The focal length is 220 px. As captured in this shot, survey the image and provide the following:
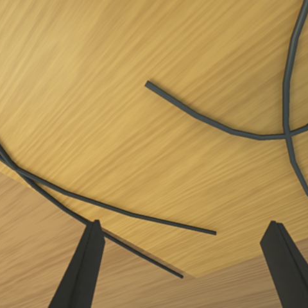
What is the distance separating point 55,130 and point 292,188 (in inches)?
7.71

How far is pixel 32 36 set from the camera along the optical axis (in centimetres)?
12.5

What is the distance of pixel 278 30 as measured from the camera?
11.5 centimetres

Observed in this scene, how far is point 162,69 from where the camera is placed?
131 millimetres

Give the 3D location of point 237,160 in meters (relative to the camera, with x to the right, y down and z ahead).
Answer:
(0.066, 0.005, 0.171)

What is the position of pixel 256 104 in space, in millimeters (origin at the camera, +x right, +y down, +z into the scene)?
(66, -32, 141)

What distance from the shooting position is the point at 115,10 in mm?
115

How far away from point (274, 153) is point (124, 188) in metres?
0.125

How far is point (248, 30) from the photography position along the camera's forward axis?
0.116 meters

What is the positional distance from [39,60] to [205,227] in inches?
7.82

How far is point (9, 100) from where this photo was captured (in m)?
0.150

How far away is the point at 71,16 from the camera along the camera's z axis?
118 mm

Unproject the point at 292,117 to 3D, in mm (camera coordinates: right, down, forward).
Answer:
(94, -24, 146)

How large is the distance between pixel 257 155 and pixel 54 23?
15.6cm

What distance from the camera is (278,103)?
0.460 feet

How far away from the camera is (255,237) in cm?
23.5
